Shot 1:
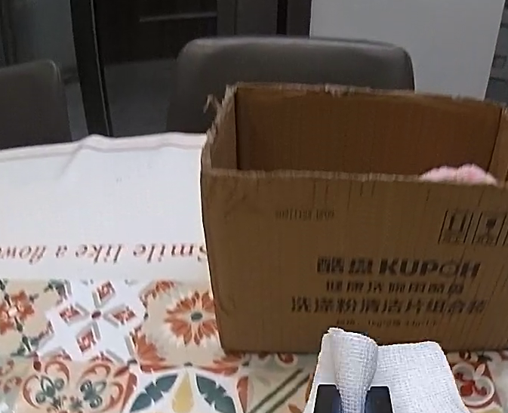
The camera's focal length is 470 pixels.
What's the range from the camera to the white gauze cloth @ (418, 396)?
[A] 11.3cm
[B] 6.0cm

A

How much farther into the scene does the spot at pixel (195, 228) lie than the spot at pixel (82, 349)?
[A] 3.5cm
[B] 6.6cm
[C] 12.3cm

C

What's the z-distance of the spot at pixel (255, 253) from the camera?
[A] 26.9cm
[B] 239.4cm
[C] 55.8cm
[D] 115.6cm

A

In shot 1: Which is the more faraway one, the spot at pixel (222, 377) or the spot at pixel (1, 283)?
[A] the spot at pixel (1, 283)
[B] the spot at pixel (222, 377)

A

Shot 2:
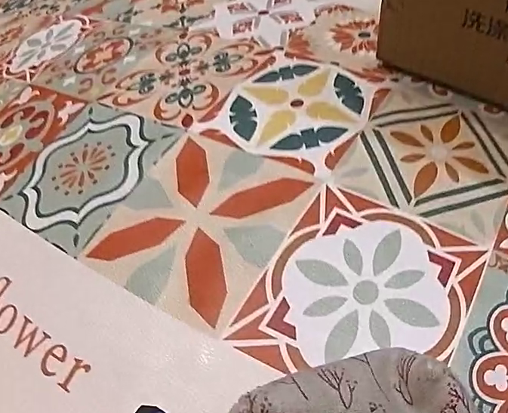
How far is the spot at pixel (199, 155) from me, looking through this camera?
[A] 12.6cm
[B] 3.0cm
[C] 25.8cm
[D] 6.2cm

C

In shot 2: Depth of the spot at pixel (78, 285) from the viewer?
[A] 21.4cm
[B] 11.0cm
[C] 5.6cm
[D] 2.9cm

A

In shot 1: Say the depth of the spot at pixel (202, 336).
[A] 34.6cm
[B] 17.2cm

A

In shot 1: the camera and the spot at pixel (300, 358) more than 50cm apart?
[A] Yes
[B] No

B

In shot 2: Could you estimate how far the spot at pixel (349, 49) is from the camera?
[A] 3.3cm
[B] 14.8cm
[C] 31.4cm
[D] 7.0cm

C

